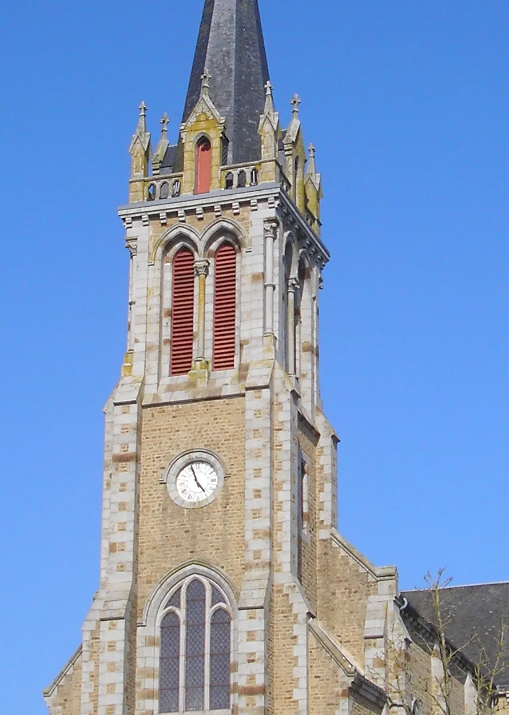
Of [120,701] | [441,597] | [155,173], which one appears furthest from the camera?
[441,597]

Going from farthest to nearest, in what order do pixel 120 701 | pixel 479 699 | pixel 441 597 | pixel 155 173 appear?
1. pixel 441 597
2. pixel 155 173
3. pixel 120 701
4. pixel 479 699

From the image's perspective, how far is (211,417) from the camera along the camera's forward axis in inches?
1485

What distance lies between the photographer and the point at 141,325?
39.4 meters

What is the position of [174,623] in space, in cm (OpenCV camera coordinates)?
(-192, 642, 3609)

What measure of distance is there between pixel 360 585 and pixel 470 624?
44.0ft

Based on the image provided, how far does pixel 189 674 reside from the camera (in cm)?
3545

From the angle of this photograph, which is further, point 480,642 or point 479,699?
point 480,642

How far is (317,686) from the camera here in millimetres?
33937

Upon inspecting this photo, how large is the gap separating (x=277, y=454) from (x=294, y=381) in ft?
8.61

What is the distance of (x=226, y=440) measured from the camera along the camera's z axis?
37295mm

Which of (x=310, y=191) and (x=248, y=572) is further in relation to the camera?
(x=310, y=191)

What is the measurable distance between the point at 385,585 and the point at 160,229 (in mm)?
11294

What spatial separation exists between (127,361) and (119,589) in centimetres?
623

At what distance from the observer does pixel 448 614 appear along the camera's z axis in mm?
45502

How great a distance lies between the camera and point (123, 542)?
36.8 metres

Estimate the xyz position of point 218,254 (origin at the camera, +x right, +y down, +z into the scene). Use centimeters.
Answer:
(-95, -271, 3984)

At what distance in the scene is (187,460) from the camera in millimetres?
37499

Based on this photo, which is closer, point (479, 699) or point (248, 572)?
point (479, 699)

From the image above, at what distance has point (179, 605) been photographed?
119ft

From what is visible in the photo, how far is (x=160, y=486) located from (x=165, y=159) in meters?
9.64

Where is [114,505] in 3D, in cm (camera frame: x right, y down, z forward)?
(-347, 366, 3718)

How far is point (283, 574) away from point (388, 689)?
12.7 feet
